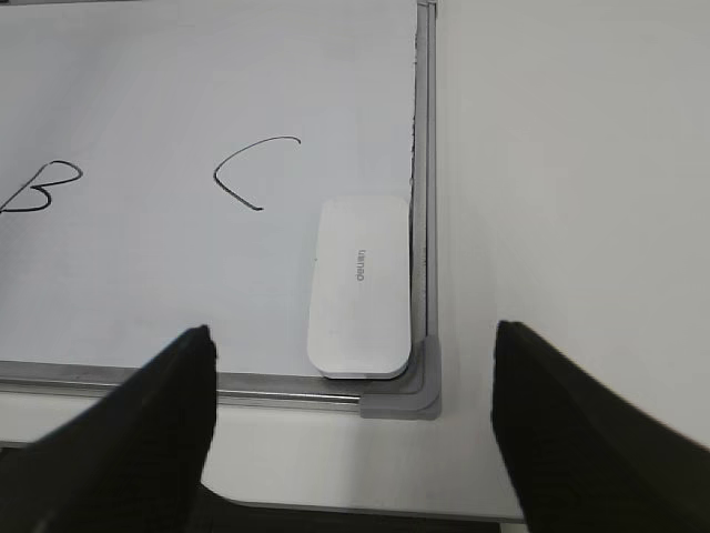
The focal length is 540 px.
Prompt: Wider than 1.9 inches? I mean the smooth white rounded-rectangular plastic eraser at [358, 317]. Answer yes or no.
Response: yes

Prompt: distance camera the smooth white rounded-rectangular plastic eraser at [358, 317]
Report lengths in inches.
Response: 13

